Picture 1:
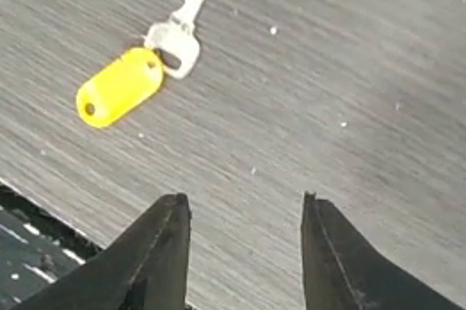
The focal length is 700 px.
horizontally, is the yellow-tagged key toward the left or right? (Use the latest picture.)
left
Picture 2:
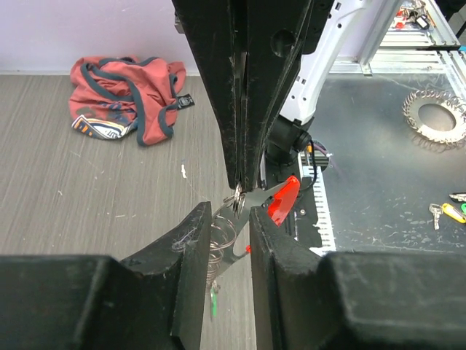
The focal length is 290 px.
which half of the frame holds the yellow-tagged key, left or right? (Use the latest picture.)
right
